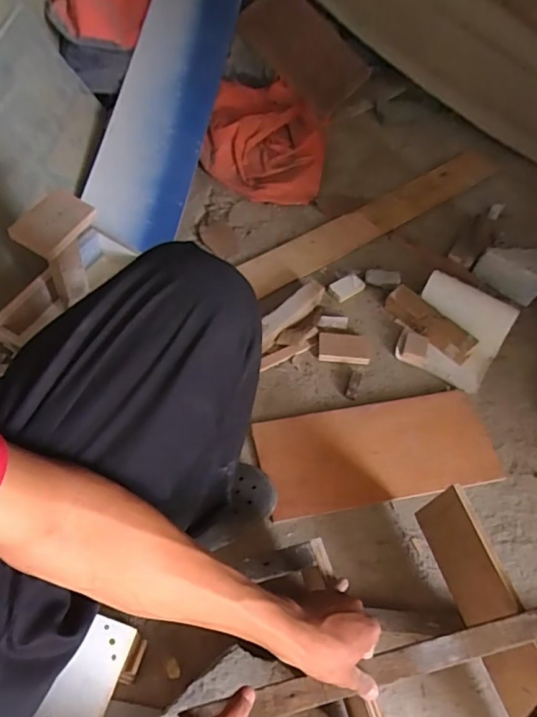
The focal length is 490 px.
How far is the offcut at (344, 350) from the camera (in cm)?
93.3
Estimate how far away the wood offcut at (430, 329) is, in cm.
94.3
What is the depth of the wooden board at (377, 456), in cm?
83.2
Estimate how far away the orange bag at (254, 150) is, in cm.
121.1
